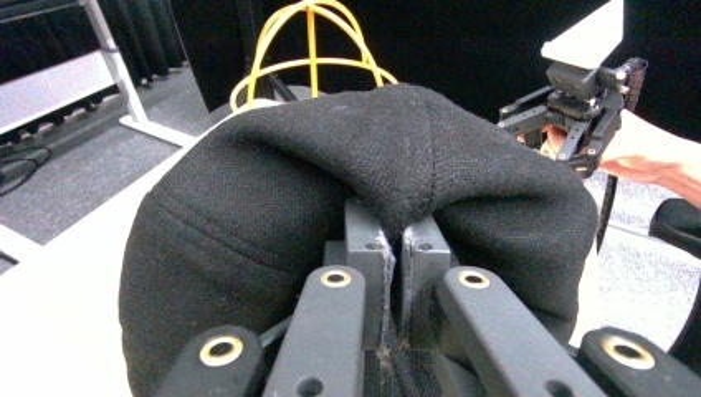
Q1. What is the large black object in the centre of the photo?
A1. It is a piece of black fabric that resembles a cap or a garment.

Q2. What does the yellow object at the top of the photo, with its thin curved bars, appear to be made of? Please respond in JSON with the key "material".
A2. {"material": "metal wire"}

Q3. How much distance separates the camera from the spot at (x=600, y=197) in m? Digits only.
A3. 1.39

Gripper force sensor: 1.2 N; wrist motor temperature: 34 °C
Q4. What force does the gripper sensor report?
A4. The force is 1.2 N.

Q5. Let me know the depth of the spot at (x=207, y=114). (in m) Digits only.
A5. 1.93

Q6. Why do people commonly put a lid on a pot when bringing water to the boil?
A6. A lid traps heat and steam, so the water boils sooner.

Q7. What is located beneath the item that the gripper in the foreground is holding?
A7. A white table surface is beneath the item.

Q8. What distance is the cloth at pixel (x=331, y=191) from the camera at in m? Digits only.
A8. 0.10

